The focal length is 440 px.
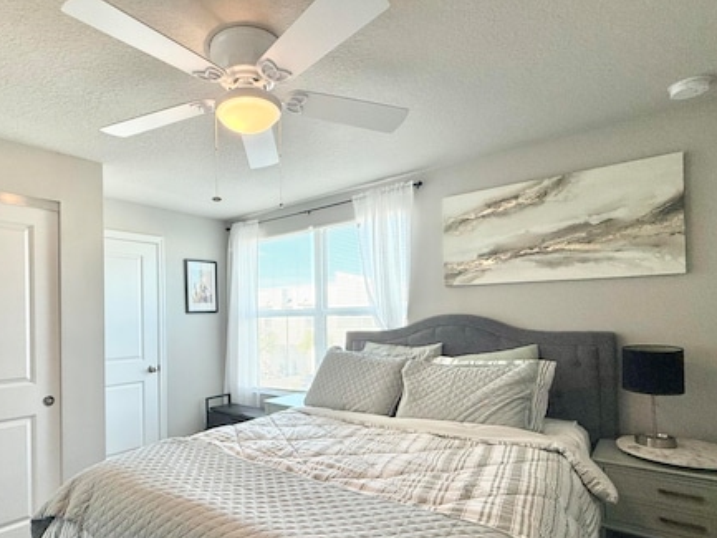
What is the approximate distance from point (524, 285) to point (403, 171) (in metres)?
1.14

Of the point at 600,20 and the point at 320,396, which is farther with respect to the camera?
the point at 320,396

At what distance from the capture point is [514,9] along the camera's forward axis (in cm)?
164

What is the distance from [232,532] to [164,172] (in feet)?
8.49

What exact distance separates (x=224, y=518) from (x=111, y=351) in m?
2.85

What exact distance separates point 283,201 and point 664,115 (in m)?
2.55

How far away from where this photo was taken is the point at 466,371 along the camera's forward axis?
2403mm

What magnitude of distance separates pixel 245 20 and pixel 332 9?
48 cm

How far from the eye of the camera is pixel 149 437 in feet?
11.8

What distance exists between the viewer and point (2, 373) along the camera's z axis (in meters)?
2.13

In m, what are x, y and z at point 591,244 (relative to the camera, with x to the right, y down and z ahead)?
(1.25, -0.11, 2.70)

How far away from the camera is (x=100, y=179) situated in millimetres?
2741

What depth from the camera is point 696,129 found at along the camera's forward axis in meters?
2.54

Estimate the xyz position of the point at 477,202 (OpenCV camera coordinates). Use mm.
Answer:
(735, -405, 3079)

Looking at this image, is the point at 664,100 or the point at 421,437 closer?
the point at 421,437

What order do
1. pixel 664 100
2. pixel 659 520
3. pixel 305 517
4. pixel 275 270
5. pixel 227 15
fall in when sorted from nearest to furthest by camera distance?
pixel 305 517 → pixel 227 15 → pixel 659 520 → pixel 664 100 → pixel 275 270

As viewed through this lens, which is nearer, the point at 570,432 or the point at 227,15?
the point at 227,15

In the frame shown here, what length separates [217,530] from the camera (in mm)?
1066

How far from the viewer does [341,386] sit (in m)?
2.63

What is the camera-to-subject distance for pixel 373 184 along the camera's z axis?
3511 mm

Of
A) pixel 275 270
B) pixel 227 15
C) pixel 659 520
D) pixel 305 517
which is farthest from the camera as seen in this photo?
pixel 275 270

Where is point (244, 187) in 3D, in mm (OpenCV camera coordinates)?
(-911, -616, 3442)

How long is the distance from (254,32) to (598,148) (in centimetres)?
205
